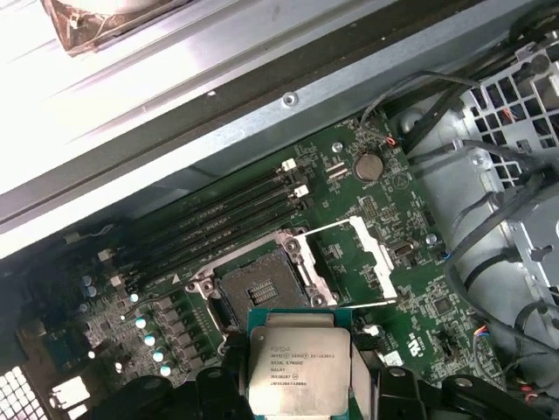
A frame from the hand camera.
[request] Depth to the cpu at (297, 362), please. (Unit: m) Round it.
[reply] 0.14
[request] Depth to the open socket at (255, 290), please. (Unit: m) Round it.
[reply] 0.27
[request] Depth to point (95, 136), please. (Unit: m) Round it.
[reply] 0.29
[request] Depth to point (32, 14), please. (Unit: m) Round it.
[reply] 0.28
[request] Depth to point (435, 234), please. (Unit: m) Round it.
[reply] 0.27
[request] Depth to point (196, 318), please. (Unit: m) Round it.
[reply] 0.27
